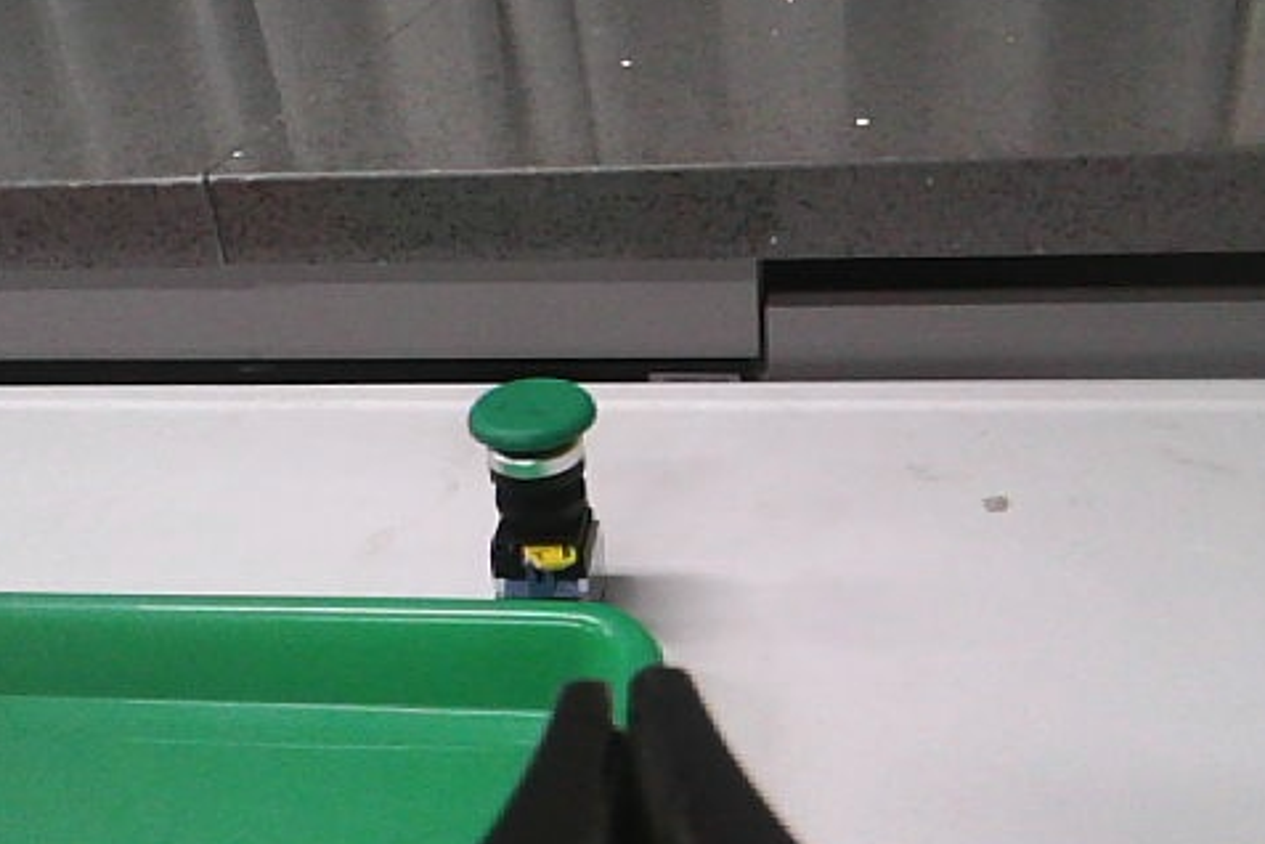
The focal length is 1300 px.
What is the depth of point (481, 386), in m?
0.573
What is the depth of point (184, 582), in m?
0.457
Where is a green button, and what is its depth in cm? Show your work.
Position in the image: (534, 415)
Edge pixels: (470, 416), (592, 416)
Size in the image = 592 − 470 = 122 px
Actual size ≈ 3.6 cm
Depth = focal length × actual size / size in the image = 1300 × 3.6 / 122 = 38.4 cm
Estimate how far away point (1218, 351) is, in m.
0.532
